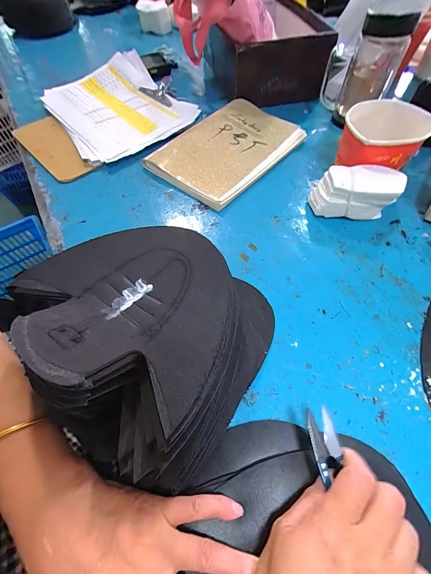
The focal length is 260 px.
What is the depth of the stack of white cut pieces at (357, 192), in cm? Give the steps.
Edge pixels: (310, 187), (402, 194)
Actual size ~ 13.2 cm
Apparent size = sqrt((402 - 310)**2 + (194 - 187)**2) = 92 px
Depth = focal length * actual size / apparent size = 260 * 13.2 / 92 = 37.3 cm
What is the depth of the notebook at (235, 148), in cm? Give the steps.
Edge pixels: (143, 165), (305, 133)
Actual size ~ 29.8 cm
Apparent size = sqrt((305 - 143)**2 + (165 - 133)**2) = 165 px
Depth = focal length * actual size / apparent size = 260 * 29.8 / 165 = 47.0 cm
